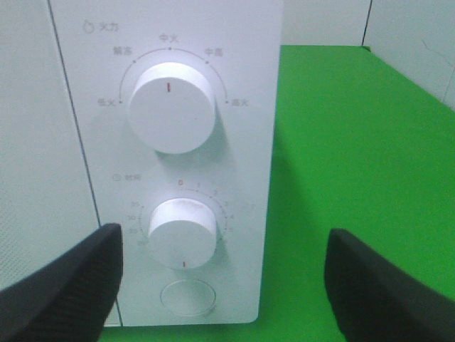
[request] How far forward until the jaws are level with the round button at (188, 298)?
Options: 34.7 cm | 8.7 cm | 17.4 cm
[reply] 8.7 cm
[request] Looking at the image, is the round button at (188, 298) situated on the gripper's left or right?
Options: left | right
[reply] left
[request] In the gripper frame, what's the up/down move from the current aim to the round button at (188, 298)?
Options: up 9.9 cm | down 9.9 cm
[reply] down 9.9 cm
